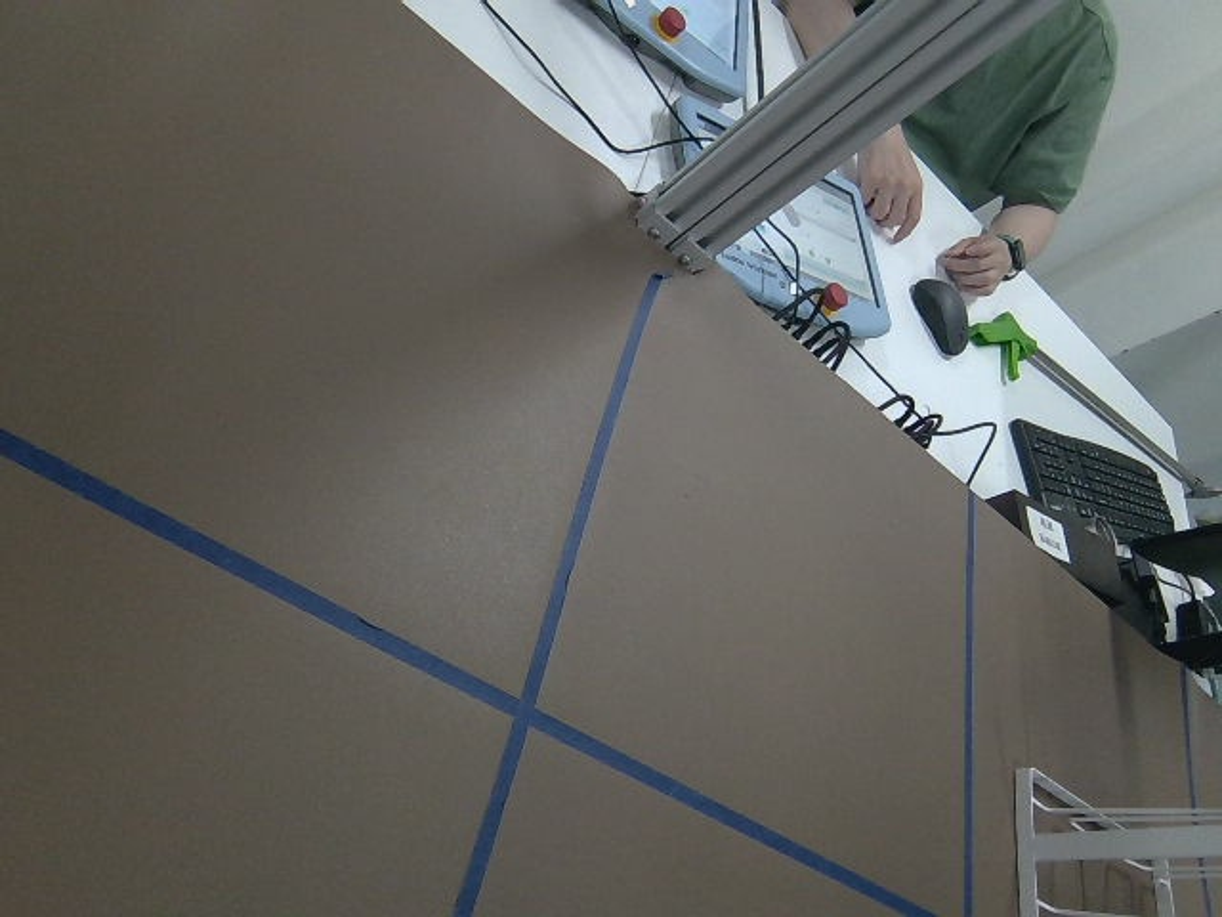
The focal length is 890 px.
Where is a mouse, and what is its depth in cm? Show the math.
Pixel: (940, 304)
Endpoints: (927, 279), (963, 351)
Size in pixels = √((963 − 927)² + (351 − 279)²) = 80 px
Actual size ≈ 10.4 cm
Distance = focal length × actual size ÷ size in pixels = 890 × 10.4 ÷ 80 = 115.7 cm
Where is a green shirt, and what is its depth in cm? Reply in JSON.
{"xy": [1012, 132], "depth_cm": 138.1}
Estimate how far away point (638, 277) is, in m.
0.650
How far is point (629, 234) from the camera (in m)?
0.658
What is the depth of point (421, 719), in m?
0.427
